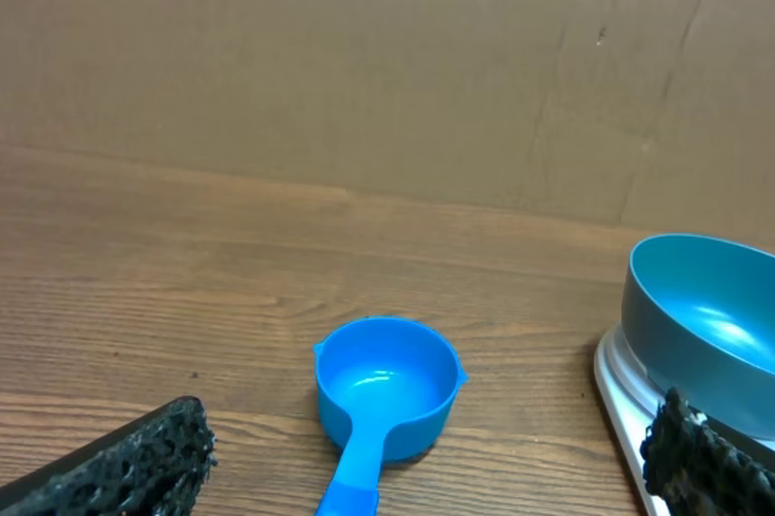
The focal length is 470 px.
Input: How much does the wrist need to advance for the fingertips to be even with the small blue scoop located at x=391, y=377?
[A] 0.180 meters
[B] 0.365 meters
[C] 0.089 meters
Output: [A] 0.180 meters
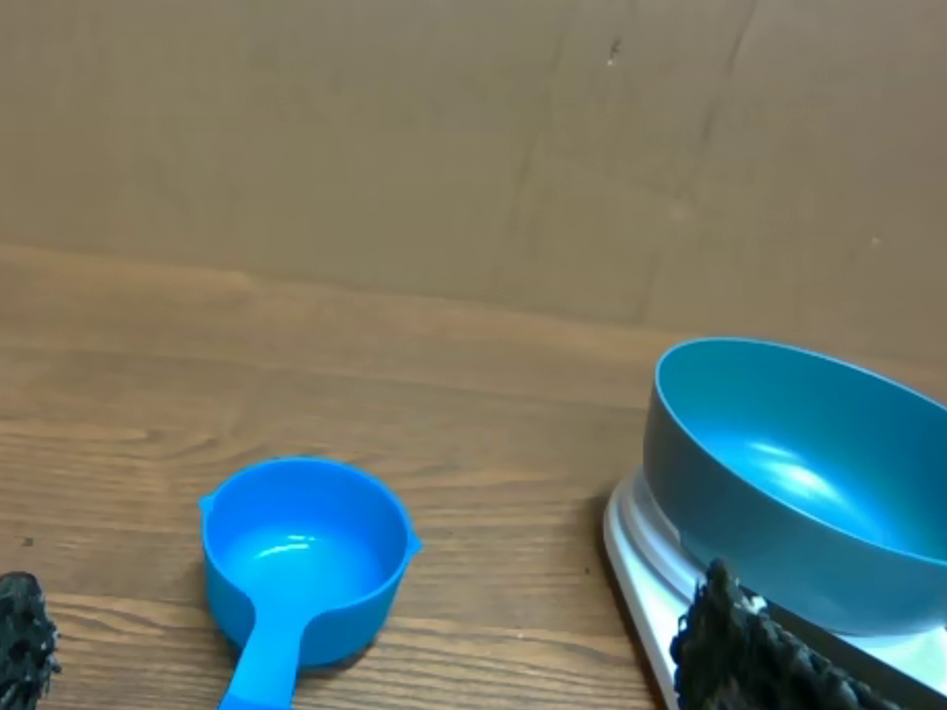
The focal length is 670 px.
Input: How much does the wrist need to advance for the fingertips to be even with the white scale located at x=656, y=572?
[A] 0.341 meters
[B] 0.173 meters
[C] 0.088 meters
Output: [B] 0.173 meters
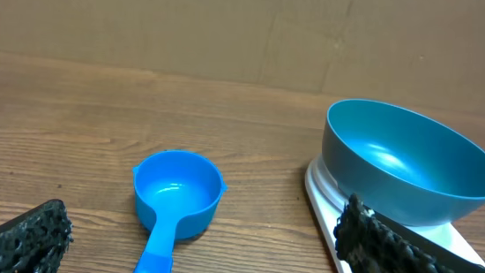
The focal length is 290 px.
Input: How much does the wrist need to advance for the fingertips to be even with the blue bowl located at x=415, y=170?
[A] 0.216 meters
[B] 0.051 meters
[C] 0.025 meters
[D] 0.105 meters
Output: [A] 0.216 meters
